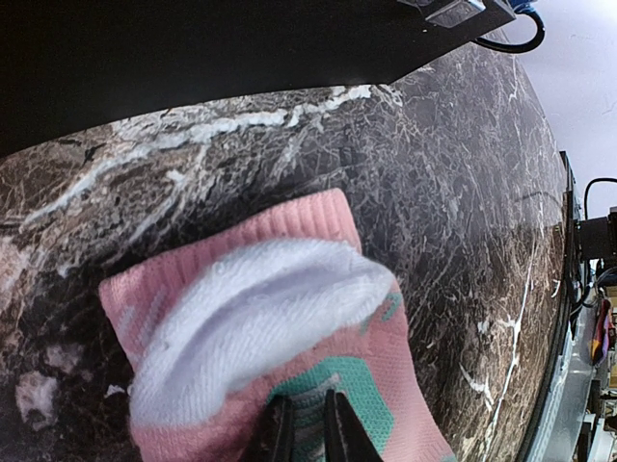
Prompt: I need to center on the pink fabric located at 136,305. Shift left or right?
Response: left

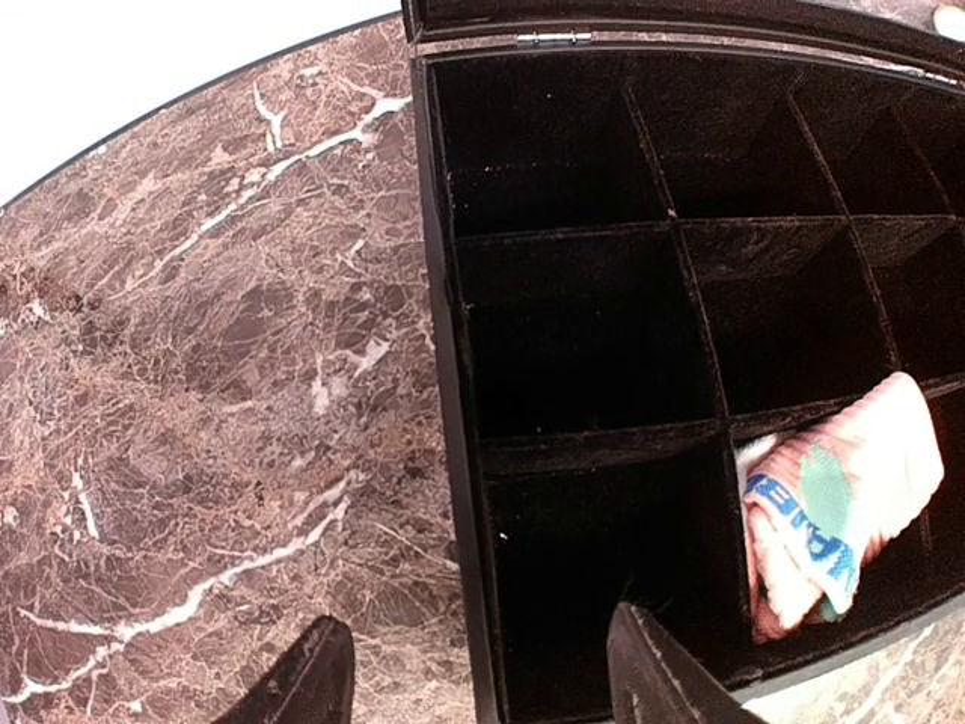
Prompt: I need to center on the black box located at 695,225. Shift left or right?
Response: right

